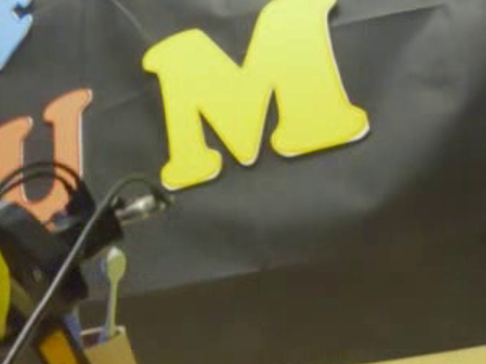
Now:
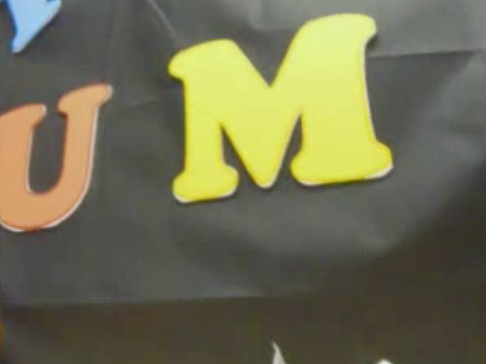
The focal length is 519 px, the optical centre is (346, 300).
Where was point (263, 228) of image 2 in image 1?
[251, 205]
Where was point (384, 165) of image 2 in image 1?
[361, 128]
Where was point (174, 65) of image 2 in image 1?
[147, 61]
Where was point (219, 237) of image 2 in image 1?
[210, 219]
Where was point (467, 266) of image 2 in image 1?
[459, 219]
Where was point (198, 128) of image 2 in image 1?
[178, 117]
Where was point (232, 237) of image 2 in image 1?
[222, 217]
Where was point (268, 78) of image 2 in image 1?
[237, 60]
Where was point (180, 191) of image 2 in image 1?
[168, 180]
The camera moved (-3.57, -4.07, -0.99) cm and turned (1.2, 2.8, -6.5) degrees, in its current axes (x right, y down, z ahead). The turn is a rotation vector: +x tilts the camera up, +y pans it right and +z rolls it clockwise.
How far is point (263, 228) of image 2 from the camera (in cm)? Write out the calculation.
In image 1: (251, 205)
Lens distortion: too large to triangulate
Estimated depth: about 75.3 cm
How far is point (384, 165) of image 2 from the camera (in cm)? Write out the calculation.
In image 1: (361, 128)
Lens distortion: too large to triangulate
Estimated depth: about 70.8 cm
